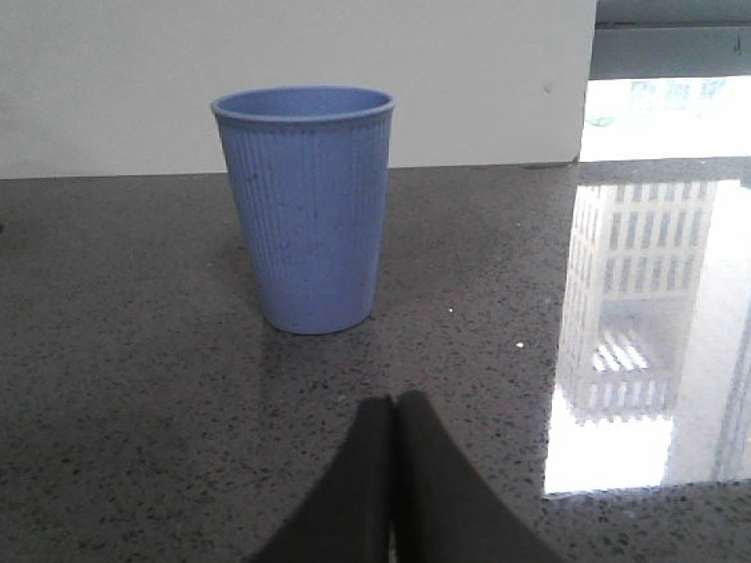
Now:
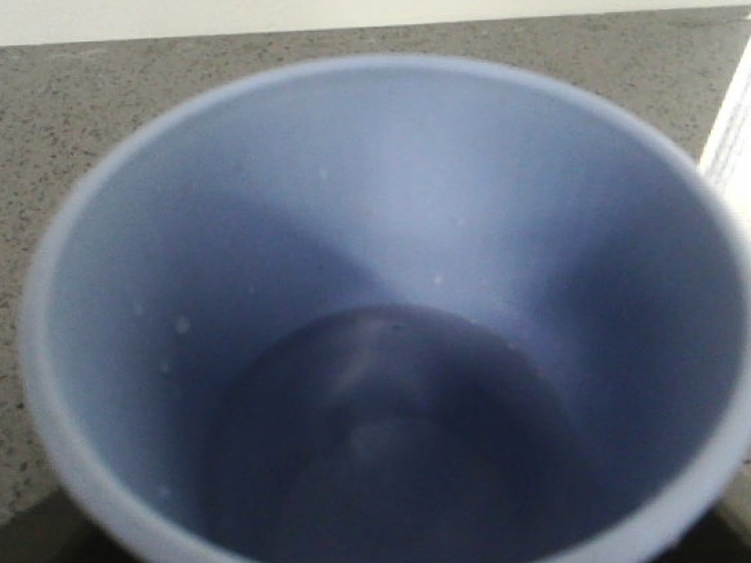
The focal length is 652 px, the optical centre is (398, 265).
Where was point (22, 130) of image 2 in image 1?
[160, 201]
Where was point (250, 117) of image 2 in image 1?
[298, 92]
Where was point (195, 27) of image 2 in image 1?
hidden
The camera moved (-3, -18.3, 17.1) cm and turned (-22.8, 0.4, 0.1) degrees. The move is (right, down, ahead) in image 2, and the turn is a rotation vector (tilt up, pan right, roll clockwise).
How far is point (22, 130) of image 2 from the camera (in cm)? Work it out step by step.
Same point in image 1: (160, 201)
Lens distortion: small
With the camera's turn undone = (160, 201) rotated by (22.8, -0.4, -0.1) degrees = (123, -88)
Disparity in y = -88 - 130 = -218 px
Pixels from centre = -88 - 265 = -353 px
Depth = (focal length × move down - pixels from centre × move ahead) / disparity = (652 × (-18.3) - (-353) × 17.1) / (-218) = (-11931.6 - (-6036.3)) / (-218) = -5895.3 / (-218) = 27.0 cm
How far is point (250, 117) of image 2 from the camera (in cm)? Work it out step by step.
Same point in image 1: (298, 92)
Lens distortion: small
With the camera's turn undone = (298, 92) rotated by (22.8, -0.4, -0.1) degrees = (270, -238)
Disparity in y = -238 - 117 = -355 px
Pixels from centre = -238 - 265 = -503 px
Depth = (focal length × move down - pixels from centre × move ahead) / disparity = (652 × (-18.3) - (-503) × 17.1) / (-355) = (-11931.6 - (-8601.3)) / (-355) = -3330.3 / (-355) = 9.4 cm
